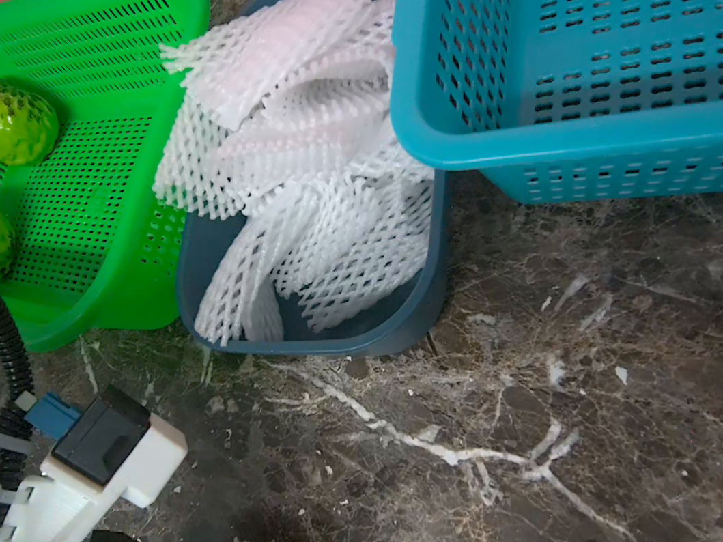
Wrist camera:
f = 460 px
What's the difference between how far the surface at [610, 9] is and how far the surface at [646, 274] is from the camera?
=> 2 inches behind.
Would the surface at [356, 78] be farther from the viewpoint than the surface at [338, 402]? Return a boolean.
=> False
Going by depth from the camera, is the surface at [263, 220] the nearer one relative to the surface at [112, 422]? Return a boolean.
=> False
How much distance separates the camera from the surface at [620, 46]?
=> Looks like 11 inches.
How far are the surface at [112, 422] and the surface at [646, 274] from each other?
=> I get 10 inches.
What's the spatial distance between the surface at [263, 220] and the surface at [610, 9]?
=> Just about 10 inches.
